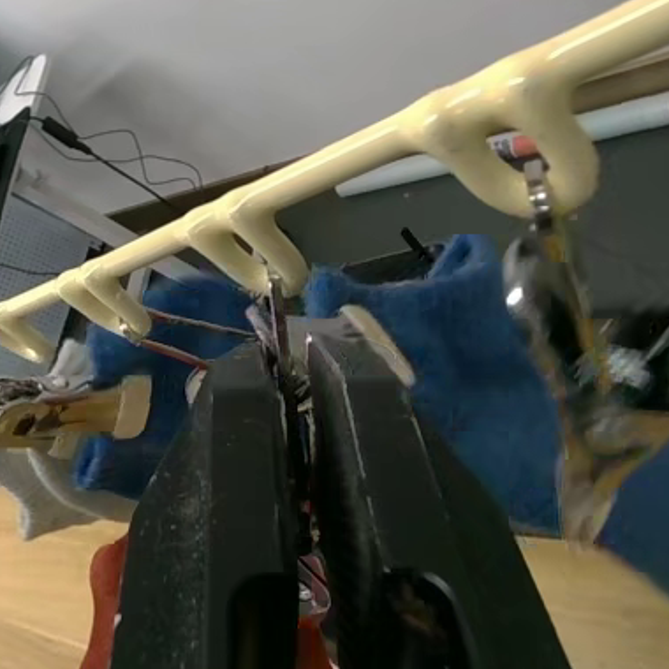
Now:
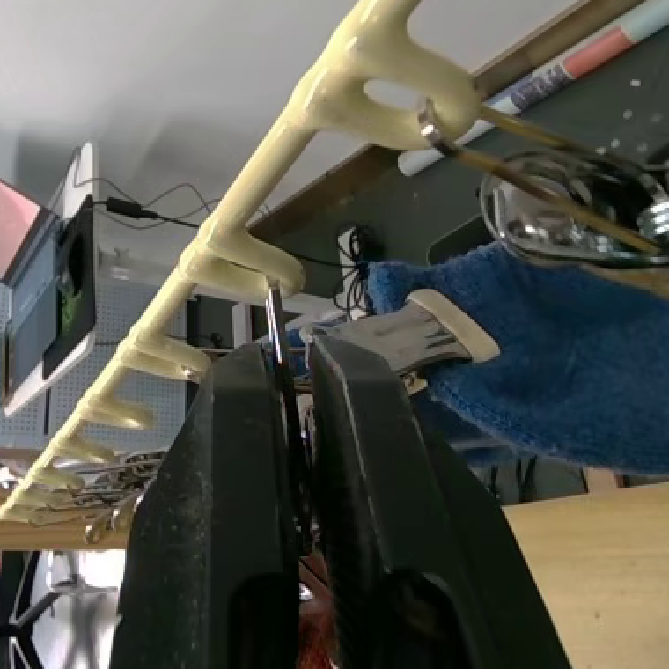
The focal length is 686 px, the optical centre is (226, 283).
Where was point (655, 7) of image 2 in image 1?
[606, 118]
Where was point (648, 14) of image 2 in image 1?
[599, 122]
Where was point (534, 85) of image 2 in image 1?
hidden
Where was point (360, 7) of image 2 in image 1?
moved
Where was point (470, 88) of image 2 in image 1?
moved
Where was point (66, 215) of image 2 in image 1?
out of view
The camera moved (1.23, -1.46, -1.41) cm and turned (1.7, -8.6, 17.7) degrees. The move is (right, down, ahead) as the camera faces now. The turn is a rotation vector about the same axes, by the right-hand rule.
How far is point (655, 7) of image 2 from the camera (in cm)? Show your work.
Same point in image 1: (606, 118)
Lens distortion: too large to triangulate
Depth ≈ 94.2 cm
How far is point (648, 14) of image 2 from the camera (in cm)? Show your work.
Same point in image 1: (599, 122)
Lens distortion: too large to triangulate
Depth ≈ 94.9 cm
